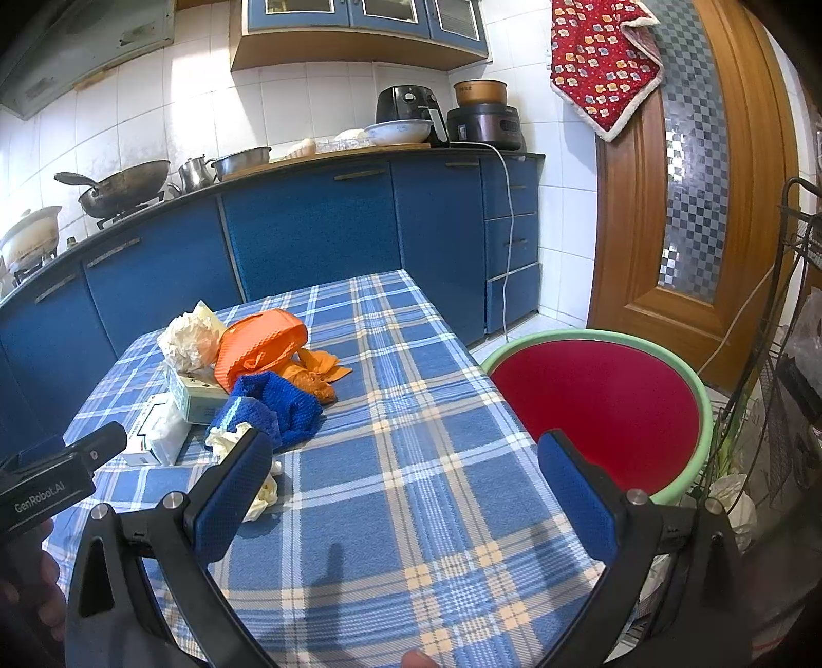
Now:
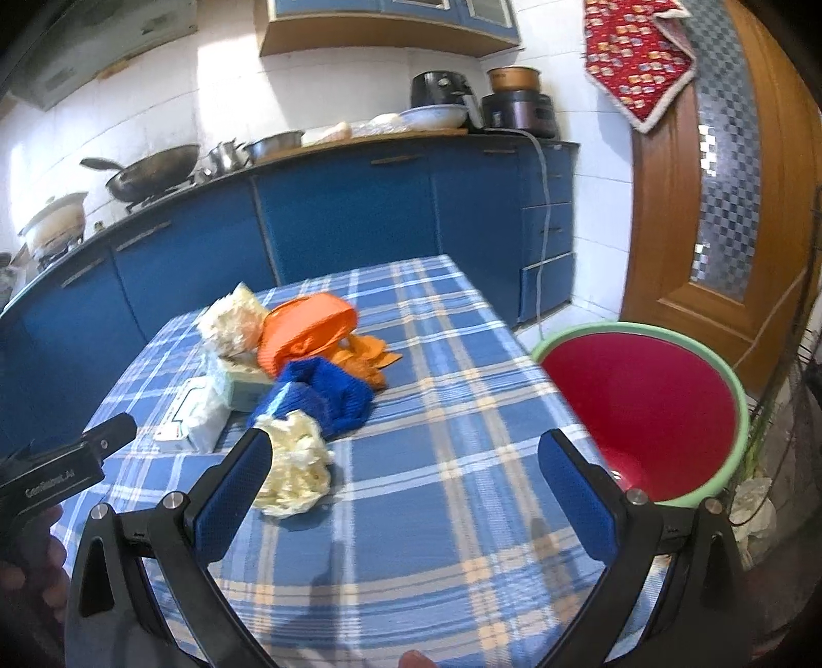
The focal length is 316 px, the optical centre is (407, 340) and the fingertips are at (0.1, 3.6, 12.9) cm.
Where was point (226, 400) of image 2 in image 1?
[184, 414]
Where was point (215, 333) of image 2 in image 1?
[172, 349]
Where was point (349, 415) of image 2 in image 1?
[297, 427]
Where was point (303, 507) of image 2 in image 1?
[252, 515]
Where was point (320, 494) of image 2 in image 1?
[268, 502]
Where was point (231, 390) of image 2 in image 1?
[189, 405]
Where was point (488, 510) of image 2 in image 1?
[429, 518]
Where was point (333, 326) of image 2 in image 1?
[282, 341]
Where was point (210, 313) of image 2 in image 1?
[169, 330]
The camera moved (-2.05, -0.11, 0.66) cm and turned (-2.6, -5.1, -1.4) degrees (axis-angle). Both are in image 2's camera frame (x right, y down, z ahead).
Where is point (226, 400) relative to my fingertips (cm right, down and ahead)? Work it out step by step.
Match in image 1: (184, 414)
Lens distortion: too large to triangulate
Depth ~ 21.0 cm
Right of the camera ~ -13.8 cm
Down from the camera ~ 4.6 cm
Offset = (right, down, depth) - fingertips = (-13.8, 4.6, 21.0) - (0.1, 3.6, 12.9) = (-13.9, 1.0, 8.1) cm
Between the fingers? no
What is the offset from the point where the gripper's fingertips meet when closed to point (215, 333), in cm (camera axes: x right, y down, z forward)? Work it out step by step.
Match in image 1: (172, 349)
Lens distortion: too large to triangulate
Depth ~ 22.4 cm
Right of the camera ~ -15.7 cm
Down from the camera ~ -0.6 cm
Offset = (right, down, depth) - fingertips = (-15.7, -0.6, 22.4) - (0.1, 3.6, 12.9) = (-15.8, -4.2, 9.5) cm
Between the fingers? no
